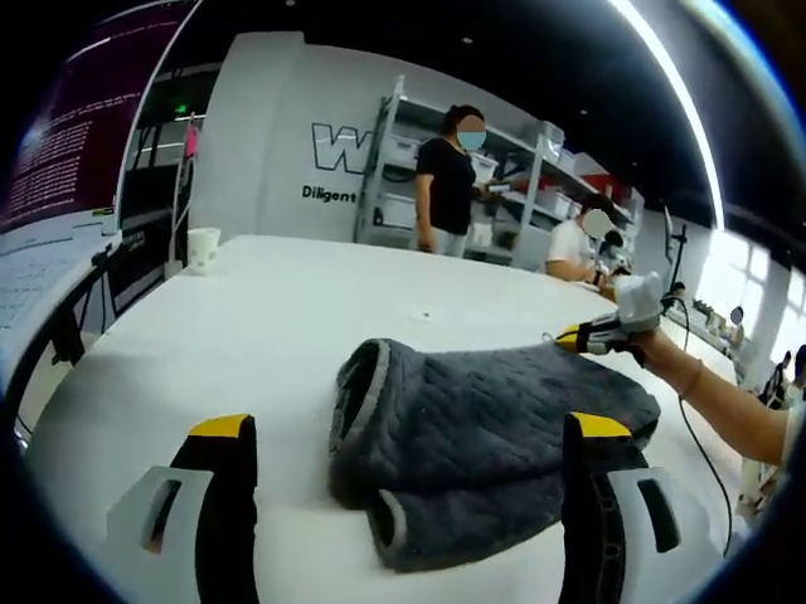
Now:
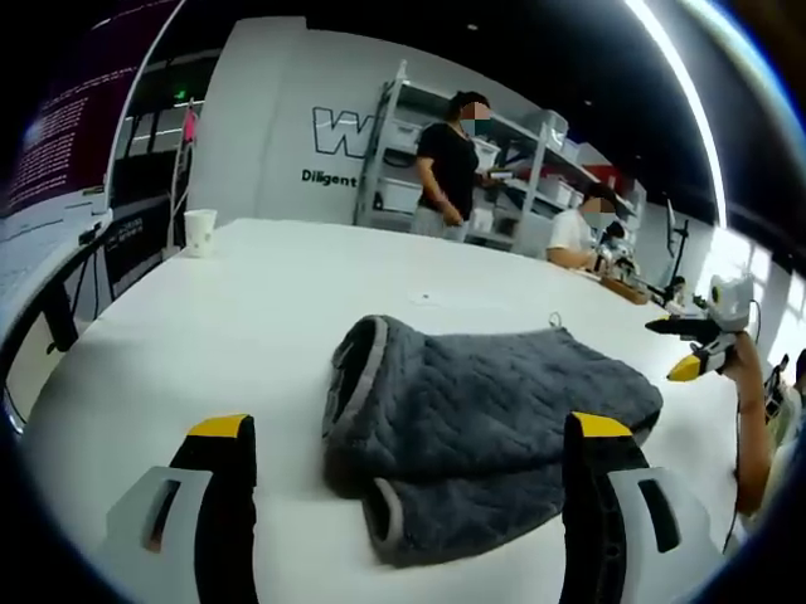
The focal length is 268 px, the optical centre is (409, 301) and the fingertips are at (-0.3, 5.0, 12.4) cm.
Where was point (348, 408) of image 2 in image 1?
[354, 425]
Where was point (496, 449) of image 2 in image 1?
[495, 462]
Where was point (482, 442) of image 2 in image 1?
[481, 455]
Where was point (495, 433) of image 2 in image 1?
[493, 446]
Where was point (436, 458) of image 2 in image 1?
[437, 471]
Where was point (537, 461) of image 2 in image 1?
[534, 472]
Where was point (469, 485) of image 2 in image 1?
[469, 495]
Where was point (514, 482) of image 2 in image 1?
[512, 493]
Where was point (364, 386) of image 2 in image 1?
[369, 405]
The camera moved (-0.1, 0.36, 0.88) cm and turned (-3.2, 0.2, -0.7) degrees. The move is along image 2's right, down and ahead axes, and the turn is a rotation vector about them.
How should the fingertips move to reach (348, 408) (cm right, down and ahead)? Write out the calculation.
In image 1: (354, 425)
Lens distortion: small
Corrected for the turn = (354, 425) rotated by (3.2, -0.2, 0.7) degrees = (353, 407)
Parallax in x = 353 - 348 = 5 px, too small to triangulate
Depth by eye: about 12.6 cm
Right of the camera: about -3.1 cm
Down from the camera: about 5.4 cm
From the fingertips = (right, down, depth) - fingertips = (-3.1, 5.4, 12.6) - (-0.3, 5.0, 12.4) = (-2.8, 0.4, 0.2) cm
Is that point where the fingertips would close? maybe
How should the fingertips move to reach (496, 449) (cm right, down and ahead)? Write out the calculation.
In image 1: (495, 462)
Lens distortion: too large to triangulate
Depth by eye: about 14.6 cm
Right of the camera: about 5.6 cm
Down from the camera: about 9.5 cm
From the fingertips = (right, down, depth) - fingertips = (5.6, 9.5, 14.6) - (-0.3, 5.0, 12.4) = (5.9, 4.5, 2.2) cm
Is that point where the fingertips would close? no
